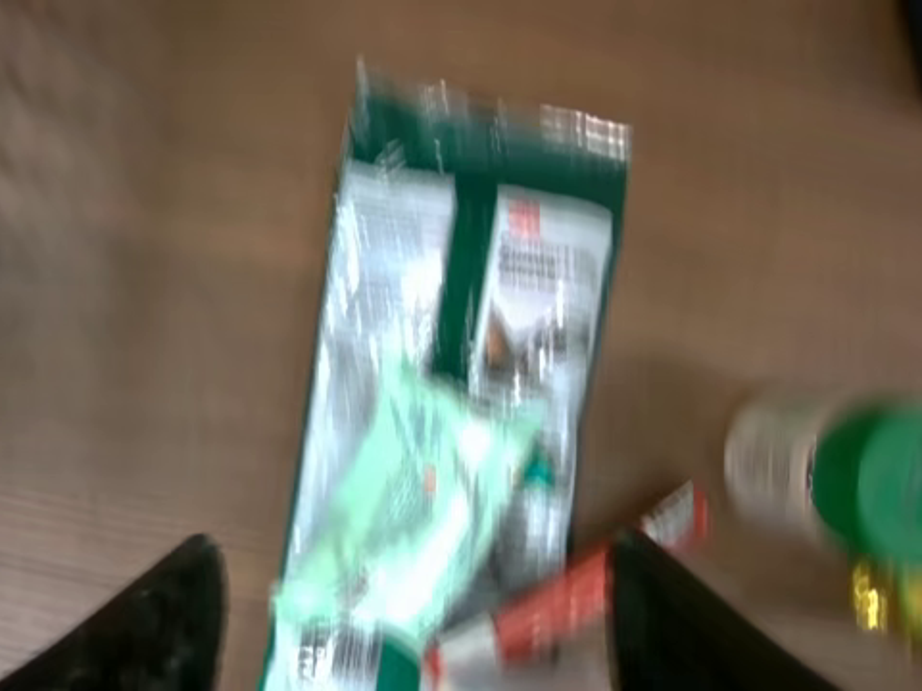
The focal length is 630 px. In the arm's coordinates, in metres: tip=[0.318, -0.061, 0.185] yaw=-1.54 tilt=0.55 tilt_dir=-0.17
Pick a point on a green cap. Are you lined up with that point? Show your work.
Green cap: pixel (909, 467)
Going straight down, the gripper lands at: (365, 458)
Error right in the picture: about 0.201 m
Error up in the picture: about 0.002 m
Picture right, in the arm's axes = (cos(yaw), sin(yaw)) = (cos(-1.54), sin(-1.54)) = (0.031, -1.000)
Picture up, in the arm's axes = (-sin(yaw), cos(yaw)) = (1.000, 0.031)
Move = error right * picture right + error up * picture up = 0.201 * (0.031, -1.000) + 0.002 * (1.000, 0.031) = (0.008, -0.201) m
Goal = tip + move = (0.318, -0.061) + (0.008, -0.201) = (0.326, -0.262) m
Length of the move = sqrt(0.008^2 + (-0.201)^2) = 0.201 m
Lined up (within 0.02 m)? 0.201 >= 0.02, so no
